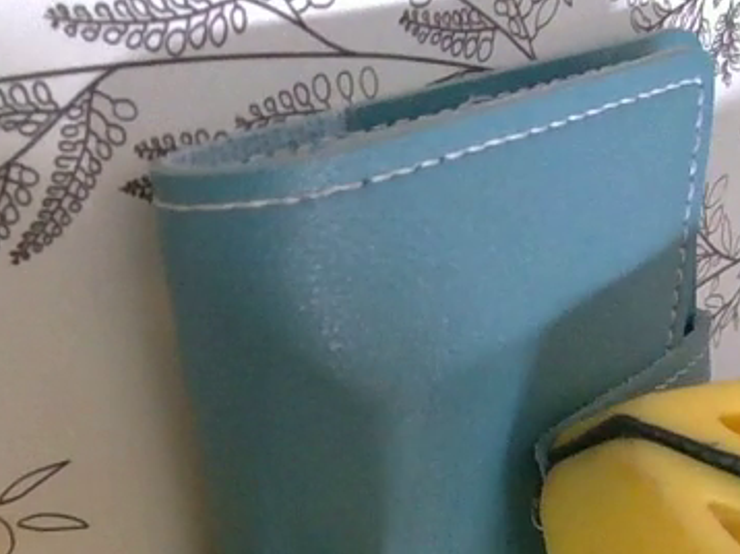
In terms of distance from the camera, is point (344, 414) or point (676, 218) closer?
point (344, 414)

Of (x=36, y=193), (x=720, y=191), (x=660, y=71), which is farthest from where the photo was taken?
(x=720, y=191)

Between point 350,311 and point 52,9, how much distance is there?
0.118ft

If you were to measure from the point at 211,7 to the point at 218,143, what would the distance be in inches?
0.48

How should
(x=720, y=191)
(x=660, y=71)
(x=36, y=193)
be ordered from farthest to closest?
1. (x=720, y=191)
2. (x=660, y=71)
3. (x=36, y=193)

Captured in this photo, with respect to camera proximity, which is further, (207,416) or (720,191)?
(720,191)

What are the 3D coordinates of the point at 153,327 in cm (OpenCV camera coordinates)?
(-2.1, 0.5, 7.8)

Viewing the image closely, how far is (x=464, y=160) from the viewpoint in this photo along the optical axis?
78 millimetres

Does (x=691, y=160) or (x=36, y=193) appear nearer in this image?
(x=36, y=193)

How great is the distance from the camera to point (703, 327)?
0.12 metres

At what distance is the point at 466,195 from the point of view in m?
0.08

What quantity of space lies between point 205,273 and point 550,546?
2.07 inches

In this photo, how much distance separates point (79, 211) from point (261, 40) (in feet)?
0.08

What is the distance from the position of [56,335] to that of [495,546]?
0.193 ft

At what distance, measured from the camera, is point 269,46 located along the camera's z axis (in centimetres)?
8.0

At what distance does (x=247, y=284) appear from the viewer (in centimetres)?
6.8

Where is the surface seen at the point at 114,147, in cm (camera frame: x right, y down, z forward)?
(-2.3, -1.2, 7.1)

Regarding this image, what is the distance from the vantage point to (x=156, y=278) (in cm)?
7.7

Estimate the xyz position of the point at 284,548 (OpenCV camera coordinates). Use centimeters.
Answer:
(-0.9, 2.7, 7.9)

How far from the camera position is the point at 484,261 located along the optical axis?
8.3 cm

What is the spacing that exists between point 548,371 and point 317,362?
0.111ft

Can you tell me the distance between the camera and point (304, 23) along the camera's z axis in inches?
3.22

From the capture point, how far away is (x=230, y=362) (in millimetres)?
72
